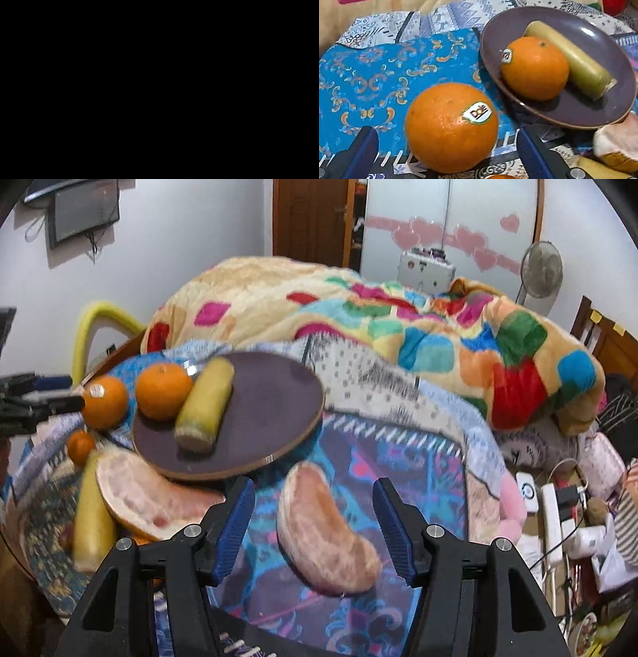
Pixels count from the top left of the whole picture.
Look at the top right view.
The big Dole orange at column 451, row 127 is approximately 0.062 metres in width.
Of the two, the big Dole orange at column 451, row 127 and the purple plate at column 589, row 35, the one nearest the camera is the big Dole orange.
